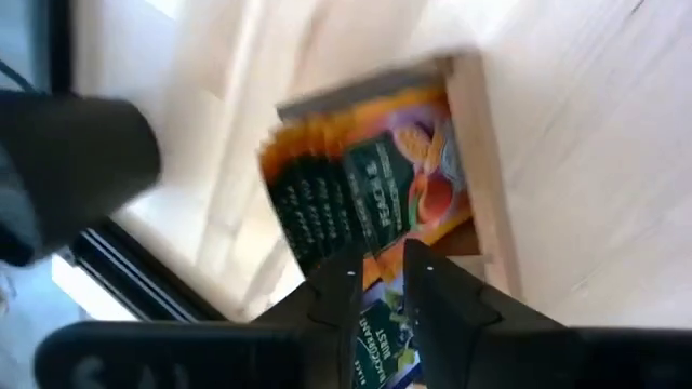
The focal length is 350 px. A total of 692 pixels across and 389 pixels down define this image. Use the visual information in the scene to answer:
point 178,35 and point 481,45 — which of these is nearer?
point 481,45

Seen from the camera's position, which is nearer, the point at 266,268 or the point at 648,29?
the point at 648,29

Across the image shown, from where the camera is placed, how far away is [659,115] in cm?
13.8

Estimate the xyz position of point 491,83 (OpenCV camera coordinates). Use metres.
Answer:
(0.065, -0.053, 0.160)

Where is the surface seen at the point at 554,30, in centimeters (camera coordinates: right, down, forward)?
(8.5, -6.9, 14.3)

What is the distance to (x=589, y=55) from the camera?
0.463 ft

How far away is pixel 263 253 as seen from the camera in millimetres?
270

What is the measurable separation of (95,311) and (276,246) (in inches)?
12.89

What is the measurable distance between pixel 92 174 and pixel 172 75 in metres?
0.085

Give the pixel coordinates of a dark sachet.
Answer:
(381, 324)

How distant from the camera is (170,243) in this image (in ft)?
1.050

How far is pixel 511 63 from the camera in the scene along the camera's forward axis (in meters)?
0.154

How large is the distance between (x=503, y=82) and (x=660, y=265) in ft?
0.359

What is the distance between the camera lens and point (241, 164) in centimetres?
24.5

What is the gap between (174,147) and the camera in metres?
0.269

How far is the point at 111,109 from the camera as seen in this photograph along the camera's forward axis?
25.4 cm

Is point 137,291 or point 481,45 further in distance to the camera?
point 137,291

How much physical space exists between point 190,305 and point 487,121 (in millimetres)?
297
